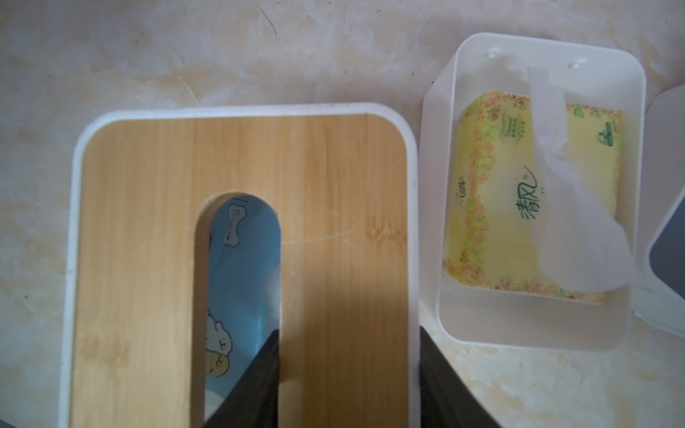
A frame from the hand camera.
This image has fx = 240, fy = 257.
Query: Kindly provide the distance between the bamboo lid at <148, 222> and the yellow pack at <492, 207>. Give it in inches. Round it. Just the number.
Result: 7
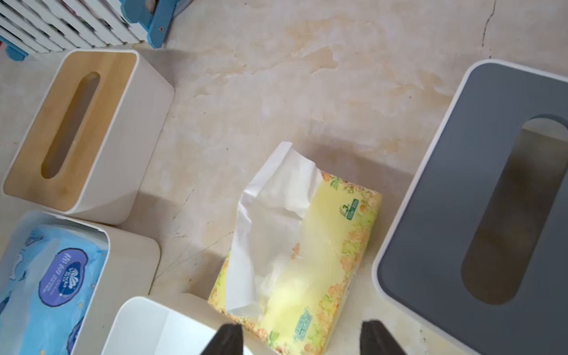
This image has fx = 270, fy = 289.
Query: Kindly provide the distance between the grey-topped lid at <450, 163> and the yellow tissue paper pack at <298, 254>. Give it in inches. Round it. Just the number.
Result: 5
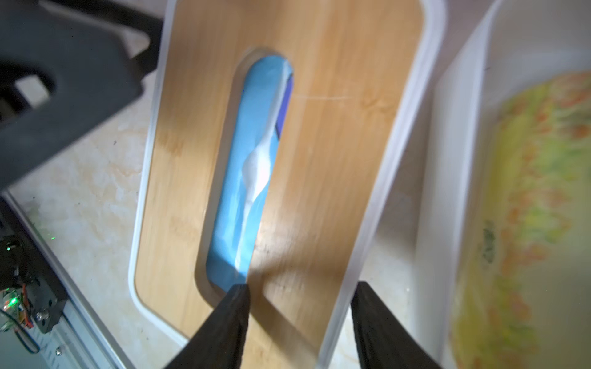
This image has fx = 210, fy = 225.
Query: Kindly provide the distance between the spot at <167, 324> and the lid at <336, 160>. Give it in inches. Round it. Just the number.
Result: 5
